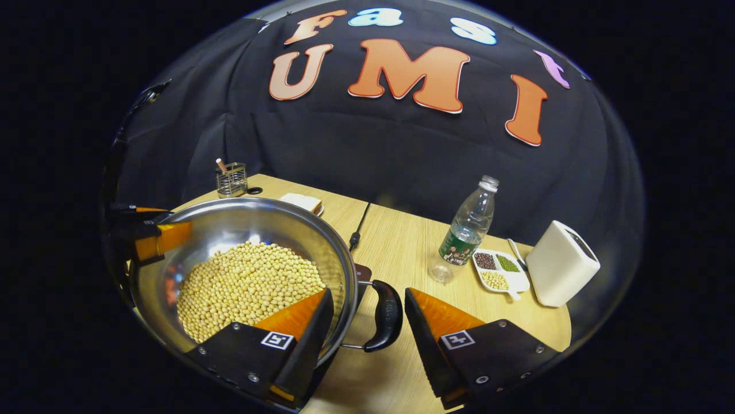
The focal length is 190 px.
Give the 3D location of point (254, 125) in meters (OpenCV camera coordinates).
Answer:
(-0.459, -0.396, 0.554)

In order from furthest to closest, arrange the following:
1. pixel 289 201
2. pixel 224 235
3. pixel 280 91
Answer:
pixel 280 91
pixel 289 201
pixel 224 235

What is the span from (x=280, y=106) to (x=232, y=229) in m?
0.559

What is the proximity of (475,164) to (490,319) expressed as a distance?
1.605 feet

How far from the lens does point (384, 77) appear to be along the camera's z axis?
40.5cm

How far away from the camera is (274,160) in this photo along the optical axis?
621 mm

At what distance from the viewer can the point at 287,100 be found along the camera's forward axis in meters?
0.486

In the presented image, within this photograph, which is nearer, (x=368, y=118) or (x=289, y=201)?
(x=289, y=201)

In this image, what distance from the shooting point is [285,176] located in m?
0.650

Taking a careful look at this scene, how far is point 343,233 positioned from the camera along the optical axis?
15.41 inches

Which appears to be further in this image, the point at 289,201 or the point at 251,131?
the point at 251,131

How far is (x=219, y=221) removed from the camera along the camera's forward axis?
0.196 meters

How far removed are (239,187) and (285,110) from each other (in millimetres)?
347

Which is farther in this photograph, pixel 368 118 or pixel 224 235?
pixel 368 118

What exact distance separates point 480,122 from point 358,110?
378 millimetres

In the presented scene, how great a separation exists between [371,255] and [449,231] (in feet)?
0.508

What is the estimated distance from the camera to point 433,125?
1.535ft

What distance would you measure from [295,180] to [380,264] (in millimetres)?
504

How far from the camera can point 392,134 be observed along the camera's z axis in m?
0.508

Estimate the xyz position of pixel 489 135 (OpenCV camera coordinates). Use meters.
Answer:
(0.373, -0.266, 0.426)

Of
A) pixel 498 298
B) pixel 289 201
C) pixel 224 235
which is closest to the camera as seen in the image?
pixel 224 235

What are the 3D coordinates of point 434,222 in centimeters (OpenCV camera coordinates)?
(20.5, 3.8, 53.5)

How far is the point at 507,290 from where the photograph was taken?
257mm
